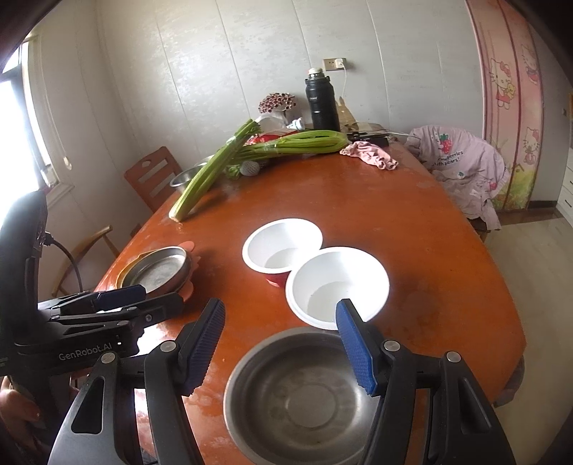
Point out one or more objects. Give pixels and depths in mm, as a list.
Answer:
- steel bowl (304, 393): 188 mm

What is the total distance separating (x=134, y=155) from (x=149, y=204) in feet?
1.682

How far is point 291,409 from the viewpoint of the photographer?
0.178 m

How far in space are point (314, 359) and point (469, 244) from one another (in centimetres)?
30.8

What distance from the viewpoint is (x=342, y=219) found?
398mm

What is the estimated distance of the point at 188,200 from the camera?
54.0 cm

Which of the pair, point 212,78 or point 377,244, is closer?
point 377,244

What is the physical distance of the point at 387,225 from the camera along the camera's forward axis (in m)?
0.355

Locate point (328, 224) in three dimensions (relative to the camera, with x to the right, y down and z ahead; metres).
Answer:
(0.084, -0.038, 0.395)

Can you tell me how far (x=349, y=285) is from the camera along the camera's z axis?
27.1cm

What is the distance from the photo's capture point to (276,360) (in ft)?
0.662

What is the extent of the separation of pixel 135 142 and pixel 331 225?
5.158 feet

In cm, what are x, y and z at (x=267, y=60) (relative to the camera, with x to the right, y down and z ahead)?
(-8.1, -99.0, 87.5)

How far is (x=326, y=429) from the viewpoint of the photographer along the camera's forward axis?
15.3 centimetres

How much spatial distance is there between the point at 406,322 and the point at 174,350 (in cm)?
24.5

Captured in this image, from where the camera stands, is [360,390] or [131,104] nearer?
[360,390]

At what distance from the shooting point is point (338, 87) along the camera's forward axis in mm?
944

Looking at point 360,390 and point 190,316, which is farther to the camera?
point 190,316
